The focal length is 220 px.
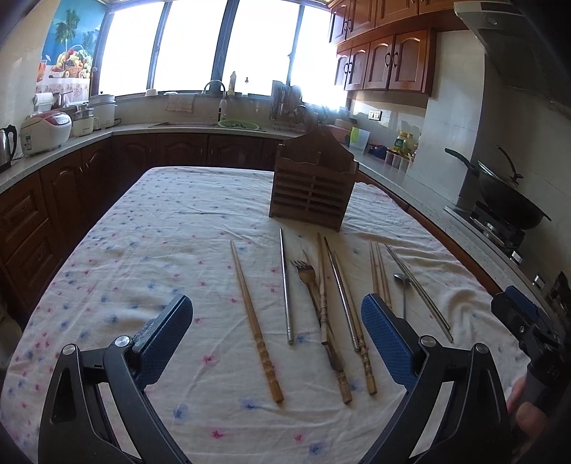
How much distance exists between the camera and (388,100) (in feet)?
4.129

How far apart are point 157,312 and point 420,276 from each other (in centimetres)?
39.9

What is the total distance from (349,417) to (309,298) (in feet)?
0.482

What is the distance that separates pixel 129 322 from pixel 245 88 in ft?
6.510

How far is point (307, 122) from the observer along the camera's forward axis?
1.649 meters

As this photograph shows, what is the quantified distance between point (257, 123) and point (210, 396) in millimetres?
1892

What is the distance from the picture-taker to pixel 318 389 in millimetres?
155

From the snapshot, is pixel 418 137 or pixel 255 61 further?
pixel 255 61

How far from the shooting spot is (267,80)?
66.05 inches

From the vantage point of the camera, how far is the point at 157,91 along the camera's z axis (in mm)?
1471

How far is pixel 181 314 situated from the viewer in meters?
0.093

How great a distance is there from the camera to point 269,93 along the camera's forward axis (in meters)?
1.729

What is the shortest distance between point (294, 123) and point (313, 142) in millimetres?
1421

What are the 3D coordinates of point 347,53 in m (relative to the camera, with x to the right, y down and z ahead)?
(0.613, -1.537, 1.319)

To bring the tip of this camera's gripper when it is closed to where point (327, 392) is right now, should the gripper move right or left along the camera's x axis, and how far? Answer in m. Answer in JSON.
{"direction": "right", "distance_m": 0.047}

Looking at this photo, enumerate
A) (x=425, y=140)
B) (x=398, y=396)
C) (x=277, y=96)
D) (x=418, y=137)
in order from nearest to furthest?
(x=398, y=396) → (x=425, y=140) → (x=418, y=137) → (x=277, y=96)

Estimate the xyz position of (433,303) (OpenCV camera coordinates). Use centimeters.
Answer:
(24.4, 10.6, 26.3)

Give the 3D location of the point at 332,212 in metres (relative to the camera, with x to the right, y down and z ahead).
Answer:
(0.108, -0.041, 0.398)

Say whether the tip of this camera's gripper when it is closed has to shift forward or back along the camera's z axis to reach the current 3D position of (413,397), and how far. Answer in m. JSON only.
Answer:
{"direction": "back", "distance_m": 0.091}

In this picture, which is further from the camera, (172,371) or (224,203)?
(224,203)

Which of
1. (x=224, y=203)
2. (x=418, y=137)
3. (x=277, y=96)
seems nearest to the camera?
(x=224, y=203)

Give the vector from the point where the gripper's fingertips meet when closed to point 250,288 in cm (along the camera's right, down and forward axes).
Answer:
(-2.8, 2.9, 12.2)

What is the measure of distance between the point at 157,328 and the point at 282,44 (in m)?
2.311

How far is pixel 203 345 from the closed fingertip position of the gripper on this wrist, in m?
0.105

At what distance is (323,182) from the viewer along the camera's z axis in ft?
1.227

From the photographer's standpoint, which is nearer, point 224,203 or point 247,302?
point 247,302

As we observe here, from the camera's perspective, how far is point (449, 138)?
67.0 centimetres
